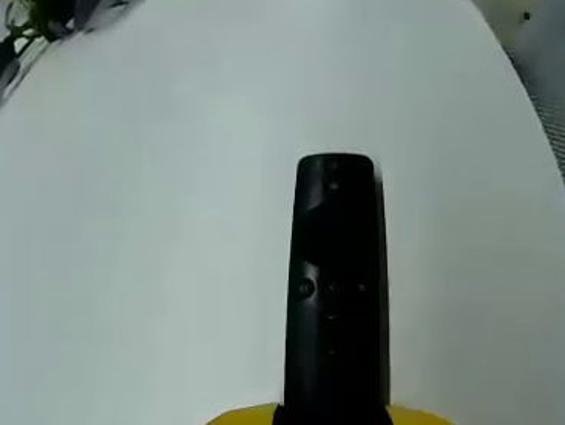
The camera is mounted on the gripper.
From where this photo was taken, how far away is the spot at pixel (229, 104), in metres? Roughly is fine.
approximately 0.21 m
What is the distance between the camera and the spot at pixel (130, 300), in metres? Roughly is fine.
approximately 0.16 m
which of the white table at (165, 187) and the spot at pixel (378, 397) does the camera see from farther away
the white table at (165, 187)
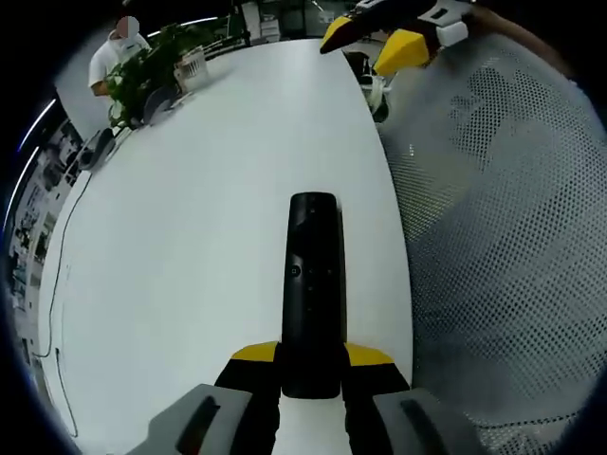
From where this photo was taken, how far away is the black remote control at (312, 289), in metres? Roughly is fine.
approximately 0.13 m
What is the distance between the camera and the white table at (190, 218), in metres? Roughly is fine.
approximately 0.18 m
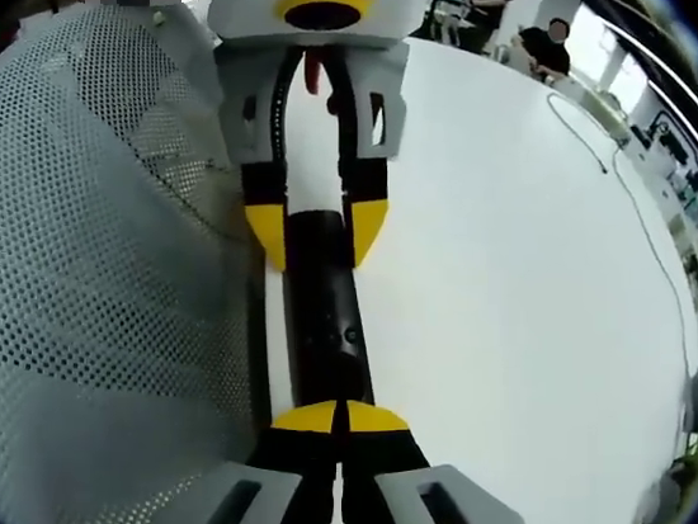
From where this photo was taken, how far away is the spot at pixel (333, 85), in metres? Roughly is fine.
approximately 0.12 m
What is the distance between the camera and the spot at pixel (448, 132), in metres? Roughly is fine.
approximately 0.27 m
